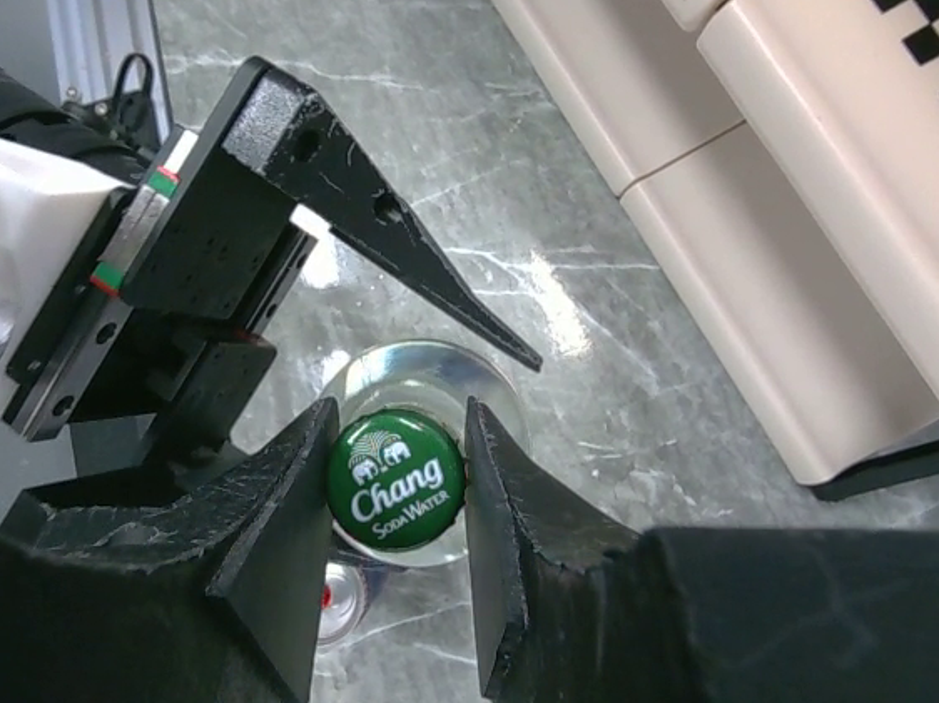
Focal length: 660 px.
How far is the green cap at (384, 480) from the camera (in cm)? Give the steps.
Real span: about 2.0 cm
Edges: (328, 480), (465, 480)
Span in pixels = 465 - 328 = 137 px
Distance = focal length * real span / span in pixels = 660 * 2.0 / 137 = 9.6 cm
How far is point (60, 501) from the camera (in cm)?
14.5
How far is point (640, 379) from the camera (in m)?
0.461
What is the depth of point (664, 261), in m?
0.459
